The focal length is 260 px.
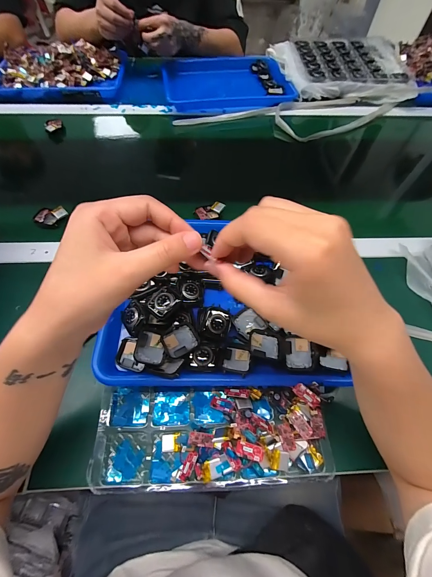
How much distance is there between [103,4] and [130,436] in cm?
88.9

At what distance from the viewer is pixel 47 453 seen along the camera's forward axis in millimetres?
300

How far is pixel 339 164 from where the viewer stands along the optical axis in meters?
1.841

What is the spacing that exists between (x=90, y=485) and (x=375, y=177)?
6.444 ft

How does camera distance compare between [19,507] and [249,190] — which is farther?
[249,190]

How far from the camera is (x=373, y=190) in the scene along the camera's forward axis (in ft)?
5.526

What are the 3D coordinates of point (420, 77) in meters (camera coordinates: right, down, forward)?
(0.569, -0.586, 0.727)

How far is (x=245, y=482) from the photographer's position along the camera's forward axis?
278mm

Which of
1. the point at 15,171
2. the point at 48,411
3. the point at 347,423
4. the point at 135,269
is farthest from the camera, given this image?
the point at 15,171

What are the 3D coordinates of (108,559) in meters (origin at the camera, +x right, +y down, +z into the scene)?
(-0.150, 0.379, 0.365)

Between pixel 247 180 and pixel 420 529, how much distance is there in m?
2.045

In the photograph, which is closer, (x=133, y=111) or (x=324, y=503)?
(x=324, y=503)

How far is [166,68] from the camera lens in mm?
708

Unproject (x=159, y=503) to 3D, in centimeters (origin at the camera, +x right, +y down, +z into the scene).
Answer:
(-9.3, 35.3, 42.8)

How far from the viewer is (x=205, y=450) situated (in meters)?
0.288

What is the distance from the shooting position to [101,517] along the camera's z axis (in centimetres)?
40.8

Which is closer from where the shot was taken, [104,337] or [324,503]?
[104,337]

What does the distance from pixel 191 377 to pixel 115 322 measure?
125 mm

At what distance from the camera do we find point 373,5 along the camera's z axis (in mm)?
1483

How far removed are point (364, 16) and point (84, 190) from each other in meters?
1.934

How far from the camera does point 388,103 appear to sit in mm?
651

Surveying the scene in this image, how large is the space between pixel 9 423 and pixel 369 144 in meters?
1.868

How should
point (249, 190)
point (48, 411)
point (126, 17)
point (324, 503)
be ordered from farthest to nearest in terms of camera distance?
1. point (249, 190)
2. point (126, 17)
3. point (324, 503)
4. point (48, 411)
